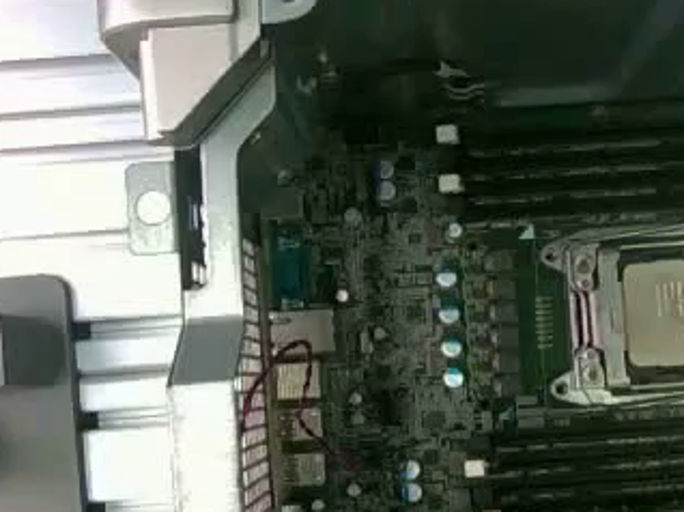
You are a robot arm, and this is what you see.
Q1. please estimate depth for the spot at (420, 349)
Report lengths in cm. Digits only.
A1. 35.3

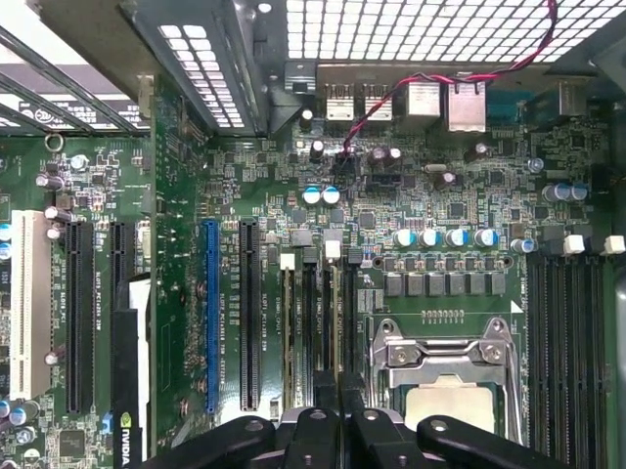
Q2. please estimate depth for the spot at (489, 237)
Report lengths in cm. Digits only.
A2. 18.8

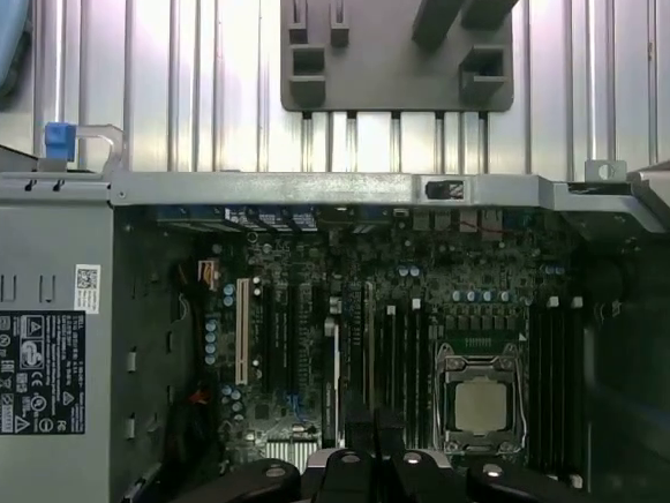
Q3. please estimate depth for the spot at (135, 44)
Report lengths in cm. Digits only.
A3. 41.0

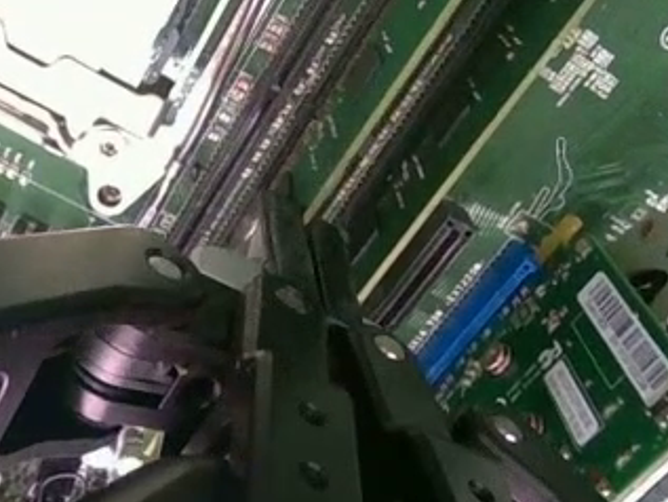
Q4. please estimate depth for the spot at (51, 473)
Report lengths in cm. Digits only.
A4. 21.6

